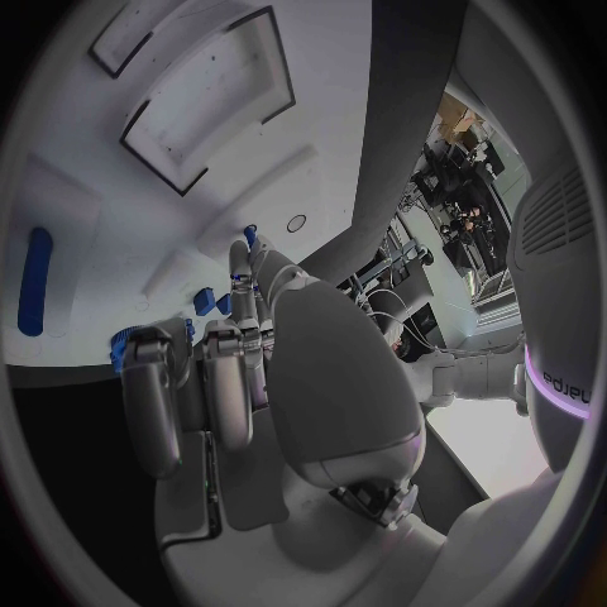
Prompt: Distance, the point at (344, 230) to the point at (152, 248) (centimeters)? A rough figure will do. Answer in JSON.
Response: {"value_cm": 26}

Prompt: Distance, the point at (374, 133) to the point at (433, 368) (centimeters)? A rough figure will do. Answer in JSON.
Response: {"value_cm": 41}

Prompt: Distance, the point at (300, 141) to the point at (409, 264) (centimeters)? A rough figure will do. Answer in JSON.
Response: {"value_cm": 158}

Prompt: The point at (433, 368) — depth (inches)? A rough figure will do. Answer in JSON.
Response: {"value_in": 13}

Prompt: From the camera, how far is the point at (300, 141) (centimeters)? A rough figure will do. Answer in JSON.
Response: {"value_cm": 10}

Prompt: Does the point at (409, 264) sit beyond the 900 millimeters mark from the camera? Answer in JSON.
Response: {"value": true}

